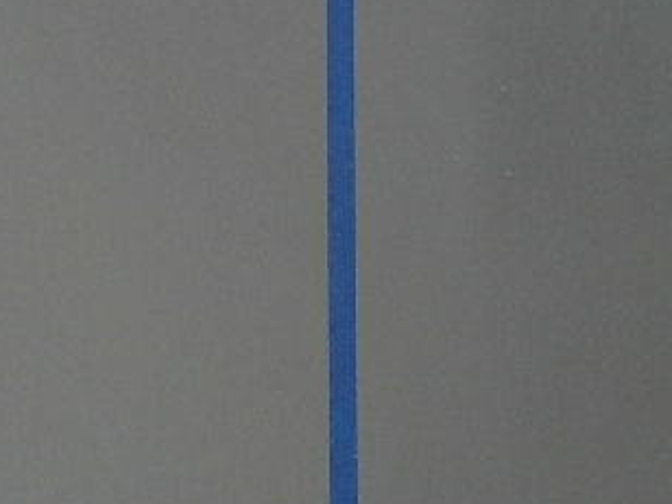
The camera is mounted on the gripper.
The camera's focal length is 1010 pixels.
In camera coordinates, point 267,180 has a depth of 14.4 in.
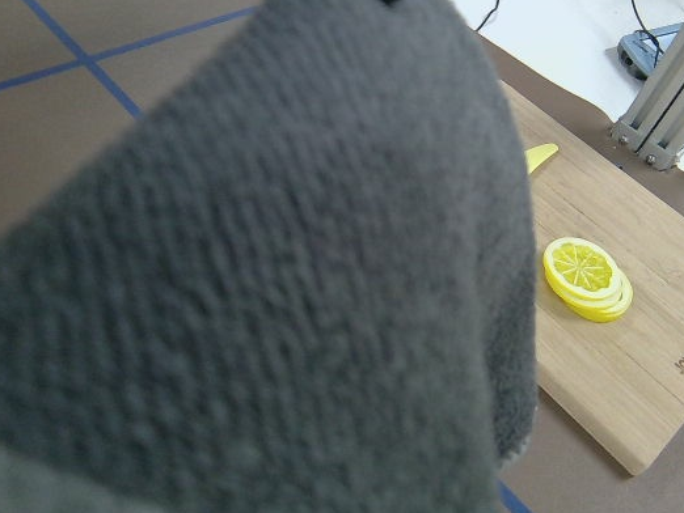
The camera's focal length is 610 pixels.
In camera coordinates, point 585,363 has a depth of 16.8 in.
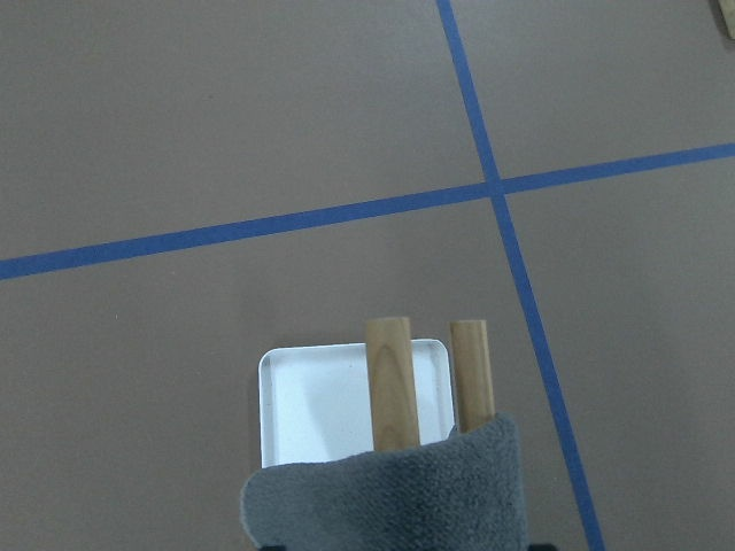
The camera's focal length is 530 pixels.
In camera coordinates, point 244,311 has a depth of 11.6 in.
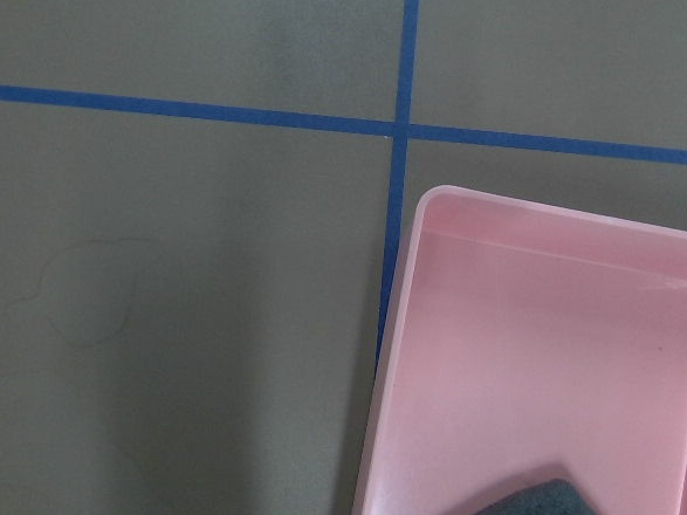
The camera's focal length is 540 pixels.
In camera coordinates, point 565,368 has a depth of 14.6 in.
